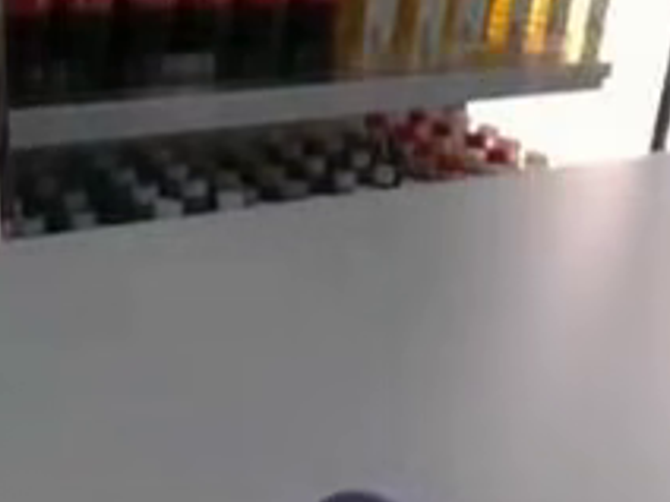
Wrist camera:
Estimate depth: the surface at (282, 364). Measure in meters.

0.469 m

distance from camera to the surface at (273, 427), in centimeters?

42.0 cm

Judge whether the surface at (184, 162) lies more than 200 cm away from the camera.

No

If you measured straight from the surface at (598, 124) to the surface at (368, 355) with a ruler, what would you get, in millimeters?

1597 mm

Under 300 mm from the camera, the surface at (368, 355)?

No

